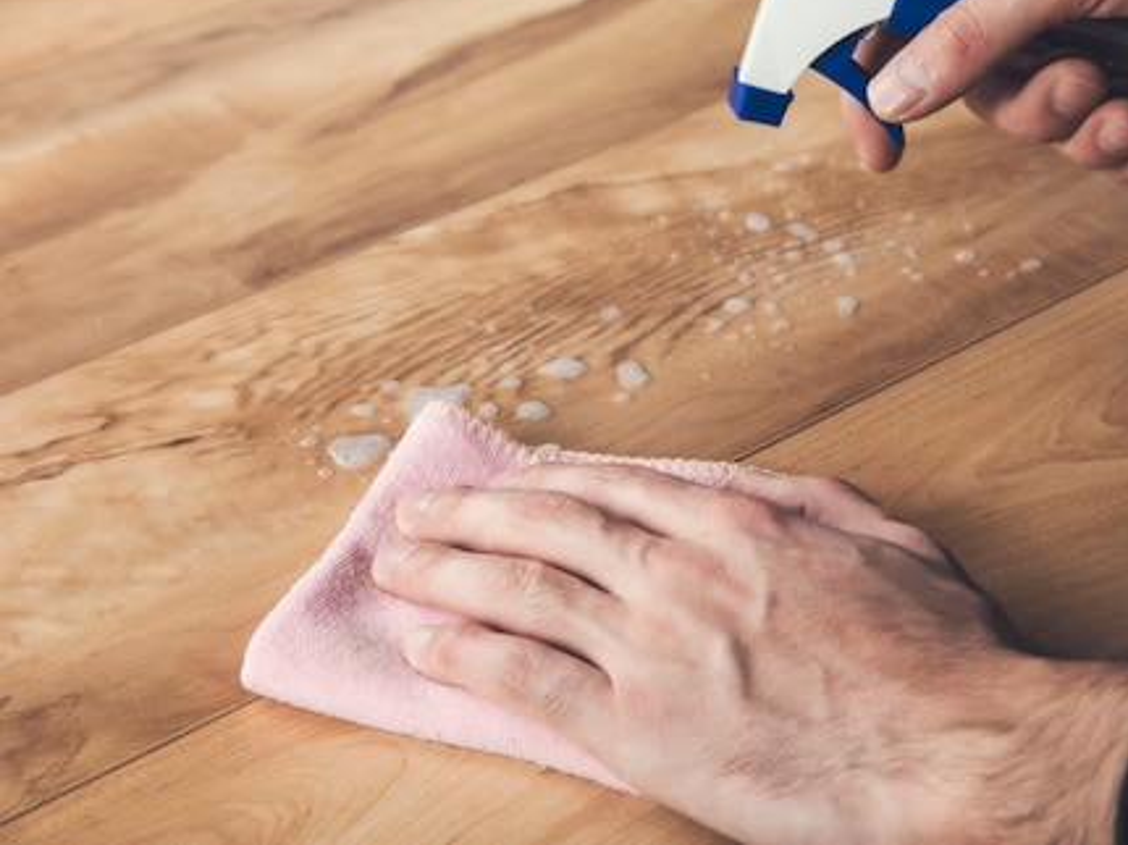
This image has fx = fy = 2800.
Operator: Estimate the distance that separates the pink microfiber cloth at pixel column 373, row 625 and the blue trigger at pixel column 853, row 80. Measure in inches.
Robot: 8.6 in
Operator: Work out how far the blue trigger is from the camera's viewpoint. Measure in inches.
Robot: 33.8 in
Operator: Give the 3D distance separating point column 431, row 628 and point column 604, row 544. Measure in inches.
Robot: 2.2 in
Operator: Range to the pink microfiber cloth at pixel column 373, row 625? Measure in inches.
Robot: 32.9 in
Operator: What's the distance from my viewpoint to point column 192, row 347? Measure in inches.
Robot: 37.6 in
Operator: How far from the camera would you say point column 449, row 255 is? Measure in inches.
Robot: 39.1 in
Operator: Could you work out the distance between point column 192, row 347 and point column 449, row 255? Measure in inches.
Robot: 3.8 in
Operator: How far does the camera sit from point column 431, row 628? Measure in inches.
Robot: 32.3 in
